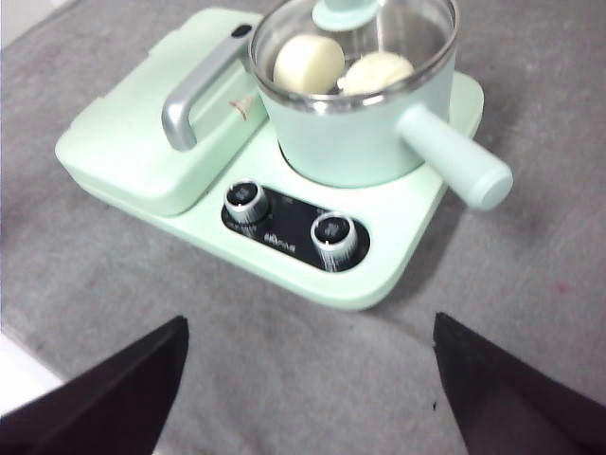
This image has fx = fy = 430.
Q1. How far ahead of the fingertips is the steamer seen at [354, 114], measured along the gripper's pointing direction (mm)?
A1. 189 mm or so.

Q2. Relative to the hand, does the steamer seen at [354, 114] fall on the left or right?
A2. My answer: right.

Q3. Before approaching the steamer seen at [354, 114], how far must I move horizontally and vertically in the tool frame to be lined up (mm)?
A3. You'd move 29 mm right and 39 mm up.

